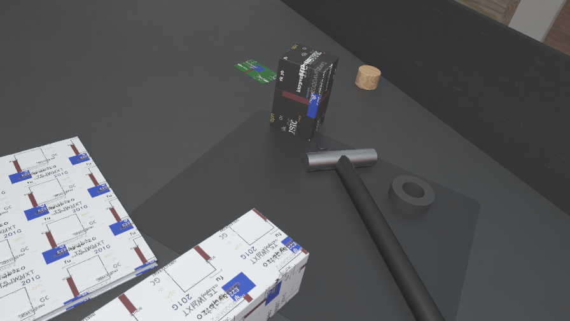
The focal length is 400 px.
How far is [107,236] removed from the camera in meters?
0.446

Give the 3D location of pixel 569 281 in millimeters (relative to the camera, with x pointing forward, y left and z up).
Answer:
(504, -355, -151)

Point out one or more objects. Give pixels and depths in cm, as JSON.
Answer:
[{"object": "card", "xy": [257, 71], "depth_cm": 80.7}, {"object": "cylinder", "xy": [368, 77], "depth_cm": 79.7}, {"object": "box", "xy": [303, 90], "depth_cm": 60.6}, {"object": "hammer", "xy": [377, 225], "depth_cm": 49.8}]

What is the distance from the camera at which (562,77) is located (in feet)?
2.400

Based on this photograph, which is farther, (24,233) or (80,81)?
(80,81)

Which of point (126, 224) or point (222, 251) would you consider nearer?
point (222, 251)

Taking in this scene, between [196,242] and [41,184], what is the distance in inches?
8.10

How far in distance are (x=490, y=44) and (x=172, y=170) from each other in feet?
2.270

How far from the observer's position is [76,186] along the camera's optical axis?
496 millimetres

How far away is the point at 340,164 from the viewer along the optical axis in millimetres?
584

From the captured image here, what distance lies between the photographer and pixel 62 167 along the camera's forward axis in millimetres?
516

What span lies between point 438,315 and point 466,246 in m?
0.145

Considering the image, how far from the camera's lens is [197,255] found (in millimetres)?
373

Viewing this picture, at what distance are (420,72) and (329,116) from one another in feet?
1.354

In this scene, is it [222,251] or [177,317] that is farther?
[222,251]

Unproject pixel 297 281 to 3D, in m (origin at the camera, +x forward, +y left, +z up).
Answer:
(0.414, -0.013, -0.124)

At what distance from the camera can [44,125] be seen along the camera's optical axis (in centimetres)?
59.2

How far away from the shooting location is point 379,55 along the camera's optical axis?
1116 millimetres
